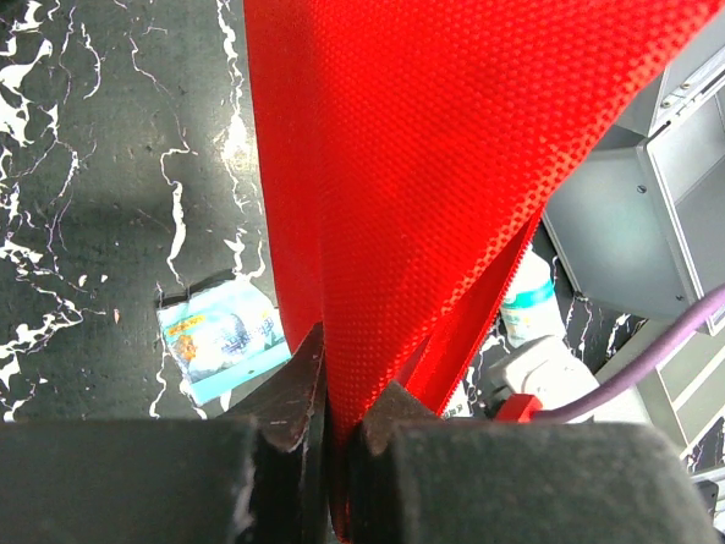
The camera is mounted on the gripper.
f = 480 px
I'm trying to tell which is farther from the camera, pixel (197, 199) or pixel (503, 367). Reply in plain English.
That's pixel (197, 199).
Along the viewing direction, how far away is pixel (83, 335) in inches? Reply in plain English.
Maybe 11.1 in.
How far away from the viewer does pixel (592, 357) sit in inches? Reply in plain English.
It's about 18.7 in away.
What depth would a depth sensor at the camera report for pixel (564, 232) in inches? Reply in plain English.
Somewhere near 15.9 in.
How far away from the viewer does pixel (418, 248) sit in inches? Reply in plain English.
2.7 in or so.
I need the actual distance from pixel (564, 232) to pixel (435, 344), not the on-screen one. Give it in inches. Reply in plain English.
It's about 11.5 in.
